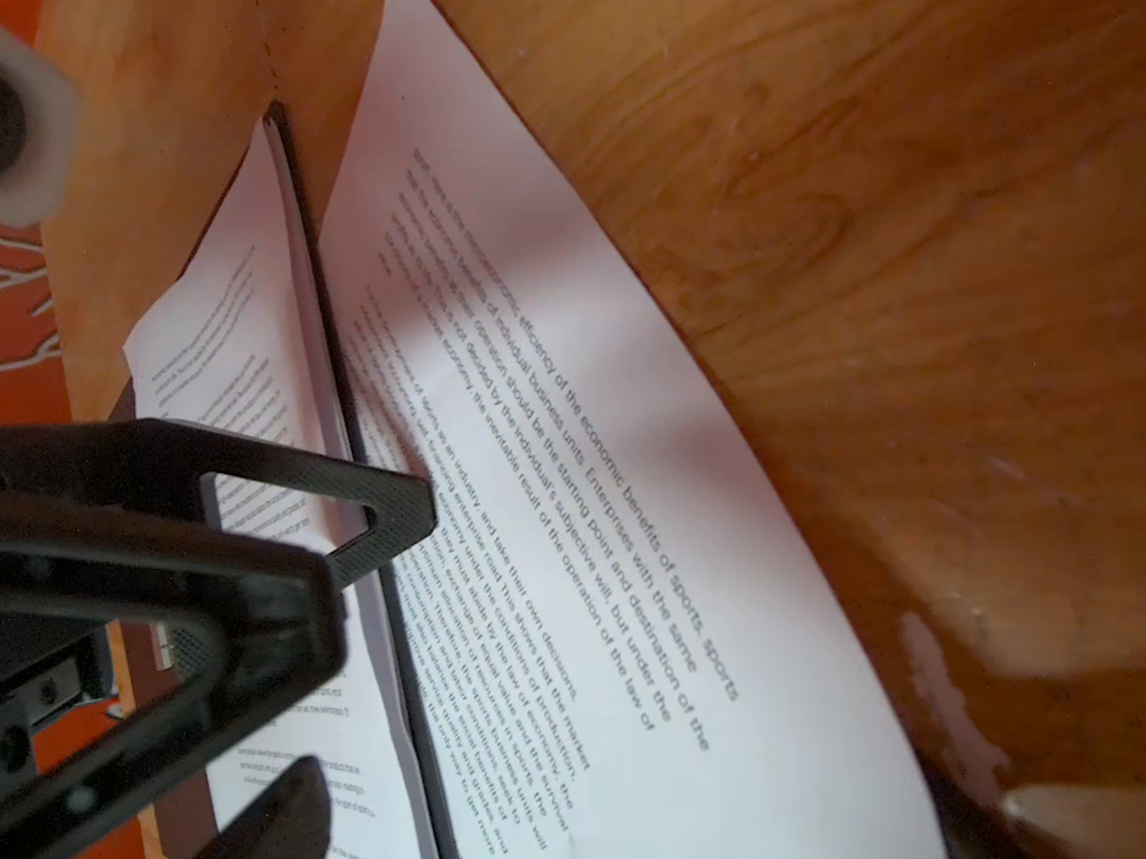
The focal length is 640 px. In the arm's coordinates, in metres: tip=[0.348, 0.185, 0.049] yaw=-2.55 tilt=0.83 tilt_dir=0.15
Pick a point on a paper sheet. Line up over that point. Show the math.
Paper sheet: pixel (696, 828)
Where the gripper would land: (728, 695)
Gap right in the image ≈ -0.006 m
Gap up in the image ≈ -0.029 m
Image right, in the arm's axes = (cos(yaw), sin(yaw)) = (cos(-2.55), sin(-2.55)) = (-0.830, -0.558)
Image up, in the arm's axes = (-sin(yaw), cos(yaw)) = (0.558, -0.830)
Move = gap right × image right + gap up × image up = -0.006 × (-0.830, -0.558) + (-0.029) × (0.558, -0.830) = (-0.011, 0.027) m
Goal = tip + move = (0.348, 0.185) + (-0.011, 0.027) = (0.337, 0.212) m
Length of the move = √((-0.011)² + 0.027²) = 0.029 m
Lined up before the move (within 0.02 m)? 0.029 ≥ 0.02, so no
